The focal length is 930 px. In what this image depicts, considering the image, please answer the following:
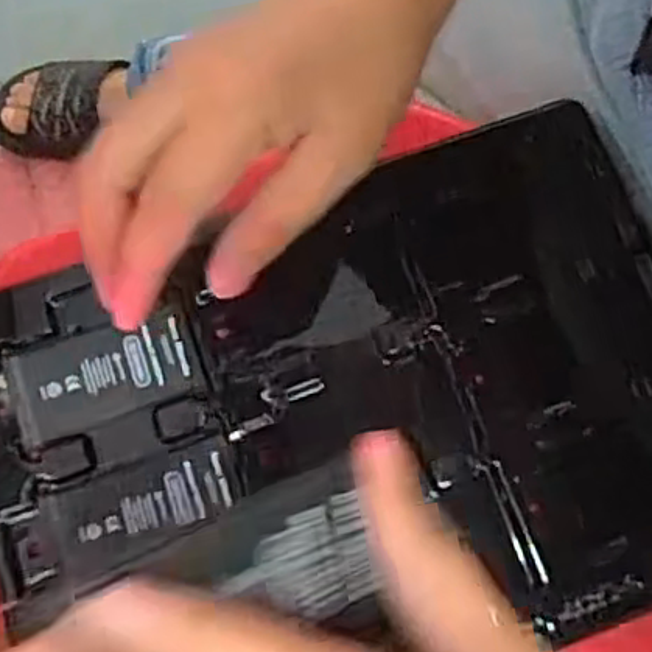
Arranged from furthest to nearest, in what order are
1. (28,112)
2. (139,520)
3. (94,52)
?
(94,52), (28,112), (139,520)

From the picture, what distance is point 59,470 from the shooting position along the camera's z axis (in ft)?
1.393

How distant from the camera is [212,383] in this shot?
439 millimetres

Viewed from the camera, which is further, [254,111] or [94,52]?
[94,52]

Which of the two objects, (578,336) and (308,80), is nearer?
(308,80)

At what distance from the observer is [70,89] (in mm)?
902

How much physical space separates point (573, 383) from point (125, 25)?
783 mm

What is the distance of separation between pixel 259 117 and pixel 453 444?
23.0 centimetres

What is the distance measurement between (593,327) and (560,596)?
120 millimetres

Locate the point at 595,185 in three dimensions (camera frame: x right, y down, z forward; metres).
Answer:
(0.135, -0.070, 0.463)

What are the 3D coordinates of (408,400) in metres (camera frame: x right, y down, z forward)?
(0.038, 0.033, 0.449)

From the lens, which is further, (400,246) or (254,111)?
(400,246)

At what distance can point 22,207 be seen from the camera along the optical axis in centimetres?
91.8

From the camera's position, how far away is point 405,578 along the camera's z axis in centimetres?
23.4

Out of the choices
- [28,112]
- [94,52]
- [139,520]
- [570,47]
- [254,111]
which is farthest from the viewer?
[94,52]

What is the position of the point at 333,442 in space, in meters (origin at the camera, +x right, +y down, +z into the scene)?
(0.003, 0.051, 0.441)

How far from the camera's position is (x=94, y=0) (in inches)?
40.21

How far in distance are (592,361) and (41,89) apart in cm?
68.0

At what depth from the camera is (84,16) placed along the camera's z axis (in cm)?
102.5

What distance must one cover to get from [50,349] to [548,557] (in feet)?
0.789

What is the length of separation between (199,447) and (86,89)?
1.888 ft

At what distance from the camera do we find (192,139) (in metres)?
0.264

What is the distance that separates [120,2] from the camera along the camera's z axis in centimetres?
103.1
